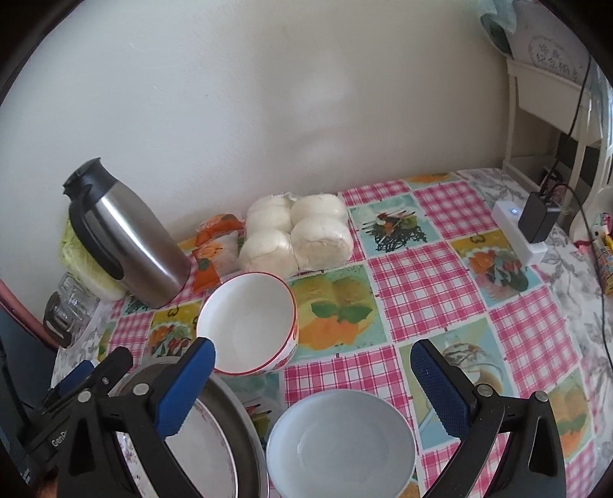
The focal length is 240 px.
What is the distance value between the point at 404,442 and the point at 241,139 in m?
0.48

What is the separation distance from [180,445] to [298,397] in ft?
0.50

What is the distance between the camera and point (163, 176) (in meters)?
0.38

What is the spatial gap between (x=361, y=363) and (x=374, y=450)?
0.10 m

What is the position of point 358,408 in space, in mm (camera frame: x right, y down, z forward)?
(39, 113, 165)

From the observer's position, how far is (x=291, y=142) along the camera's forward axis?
15.22 inches

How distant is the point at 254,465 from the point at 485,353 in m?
0.25

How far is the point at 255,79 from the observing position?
11.38 inches

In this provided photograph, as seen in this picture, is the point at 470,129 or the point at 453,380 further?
the point at 470,129

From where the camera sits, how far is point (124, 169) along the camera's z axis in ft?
1.12

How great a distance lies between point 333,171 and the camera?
43.8 centimetres

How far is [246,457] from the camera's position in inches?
5.61

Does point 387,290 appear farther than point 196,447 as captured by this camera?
Yes

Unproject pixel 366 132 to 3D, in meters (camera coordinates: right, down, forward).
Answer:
(0.105, -0.260, 0.383)

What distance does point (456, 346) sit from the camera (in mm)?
209

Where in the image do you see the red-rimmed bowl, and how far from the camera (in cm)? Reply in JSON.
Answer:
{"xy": [249, 318], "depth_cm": 27.5}

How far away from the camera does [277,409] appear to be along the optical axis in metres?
0.22
